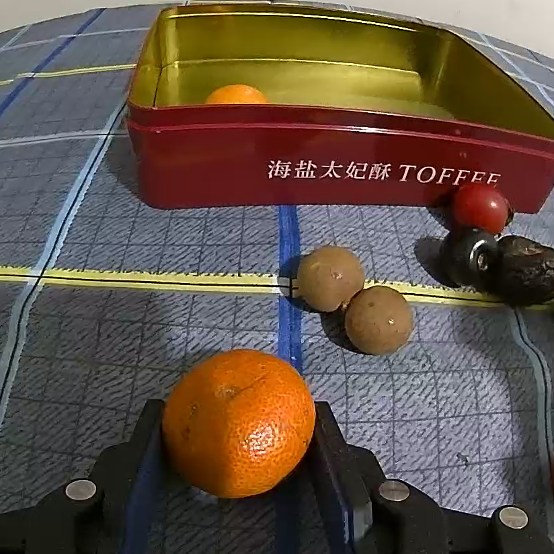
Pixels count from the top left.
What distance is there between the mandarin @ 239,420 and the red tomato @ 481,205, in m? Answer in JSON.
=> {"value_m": 0.153}
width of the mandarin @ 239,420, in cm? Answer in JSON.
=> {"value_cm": 3.7}
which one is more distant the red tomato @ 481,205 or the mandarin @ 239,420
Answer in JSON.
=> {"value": "red tomato"}
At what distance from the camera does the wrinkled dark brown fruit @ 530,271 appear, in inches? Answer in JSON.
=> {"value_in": 5.5}
